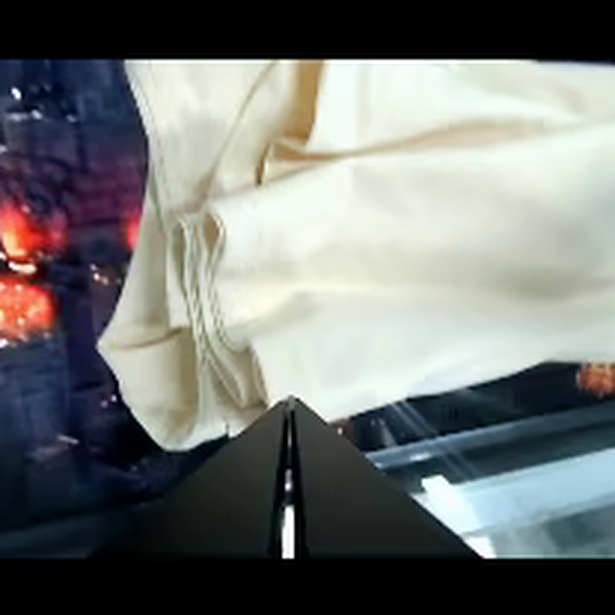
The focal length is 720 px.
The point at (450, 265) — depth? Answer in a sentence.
The distance from the camera to the point at (450, 265) is 34.3 centimeters.
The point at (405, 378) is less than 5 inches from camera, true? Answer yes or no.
No
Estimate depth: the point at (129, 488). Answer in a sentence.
The camera sees the point at (129, 488) at a depth of 37.6 centimeters.
